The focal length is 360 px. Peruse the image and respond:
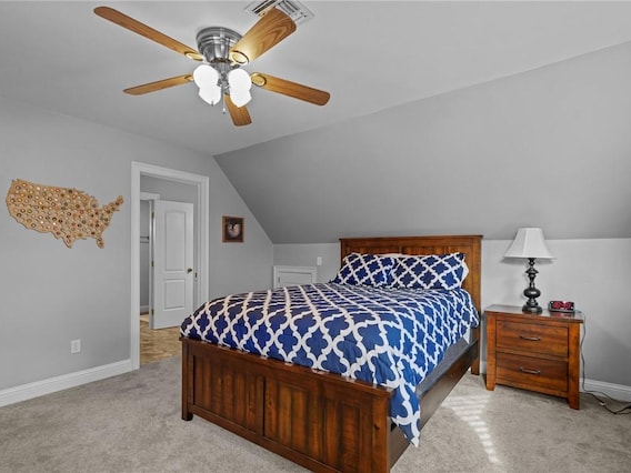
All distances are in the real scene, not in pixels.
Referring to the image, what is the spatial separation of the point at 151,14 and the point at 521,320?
10.6 feet

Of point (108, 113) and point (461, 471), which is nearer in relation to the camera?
point (461, 471)

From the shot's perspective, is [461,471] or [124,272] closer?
[461,471]

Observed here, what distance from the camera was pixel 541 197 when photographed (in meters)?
3.02

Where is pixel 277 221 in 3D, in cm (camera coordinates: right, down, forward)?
(-52, -21, 502)

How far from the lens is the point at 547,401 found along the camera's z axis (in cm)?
273

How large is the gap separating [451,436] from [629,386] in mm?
1755

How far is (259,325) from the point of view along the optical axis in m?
2.17

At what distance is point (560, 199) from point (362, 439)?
2531mm

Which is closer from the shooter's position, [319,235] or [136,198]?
[136,198]

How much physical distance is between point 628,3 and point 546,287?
2252 mm

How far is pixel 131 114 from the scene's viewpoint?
3.26m

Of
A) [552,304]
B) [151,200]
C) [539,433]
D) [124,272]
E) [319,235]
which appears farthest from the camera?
[151,200]

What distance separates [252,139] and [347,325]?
2.67 metres

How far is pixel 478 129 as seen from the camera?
9.37 ft

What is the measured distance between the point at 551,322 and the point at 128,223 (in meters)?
3.89

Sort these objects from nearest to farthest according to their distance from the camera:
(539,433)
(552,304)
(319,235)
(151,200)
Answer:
(539,433) < (552,304) < (319,235) < (151,200)

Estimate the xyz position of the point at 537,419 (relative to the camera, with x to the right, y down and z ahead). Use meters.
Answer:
(1.53, 1.26, 2.45)

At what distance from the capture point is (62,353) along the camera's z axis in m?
3.20

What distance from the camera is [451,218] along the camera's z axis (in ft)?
12.0

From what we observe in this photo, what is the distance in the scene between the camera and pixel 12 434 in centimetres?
240

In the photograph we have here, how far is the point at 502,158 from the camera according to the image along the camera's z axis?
2.95m

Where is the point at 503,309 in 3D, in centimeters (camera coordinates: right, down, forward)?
(166, 64, 312)
